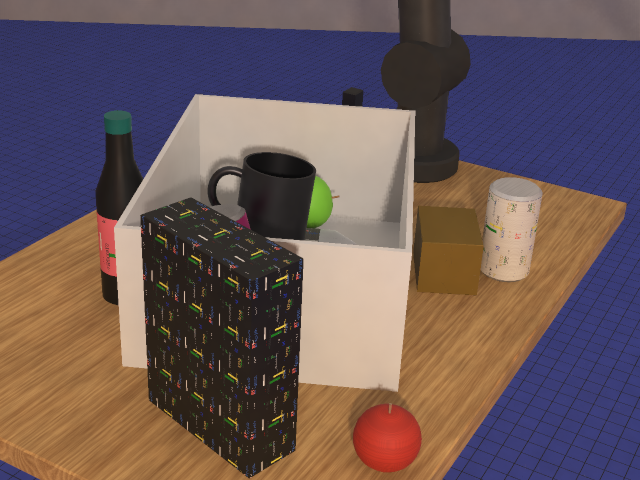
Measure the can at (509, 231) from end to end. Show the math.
Actual size ≈ 13.3 cm
Endpoints: (502, 281), (517, 178)
Apparent size = √((517 - 502)² + (281 - 178)²) = 104 px
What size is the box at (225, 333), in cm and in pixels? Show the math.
Actual size ≈ 24.0 cm
Endpoints: (220, 213), (232, 465)
Apparent size = √((232 - 220)² + (465 - 213)²) = 252 px
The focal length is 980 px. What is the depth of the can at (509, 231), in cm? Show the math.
Distance = focal length × actual size / apparent size = 980 × 13.3 / 104 = 125.3 cm
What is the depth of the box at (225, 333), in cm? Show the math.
Distance = focal length × actual size / apparent size = 980 × 24.0 / 252 = 93.3 cm
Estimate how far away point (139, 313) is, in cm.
103.7
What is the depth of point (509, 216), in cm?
122.1
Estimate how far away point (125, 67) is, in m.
4.055
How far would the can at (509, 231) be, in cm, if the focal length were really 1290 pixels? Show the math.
Distance = focal length × actual size / apparent size = 1290 × 13.3 / 104 = 165.0 cm
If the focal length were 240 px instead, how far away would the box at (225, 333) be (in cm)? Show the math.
Distance = focal length × actual size / apparent size = 240 × 24.0 / 252 = 22.9 cm
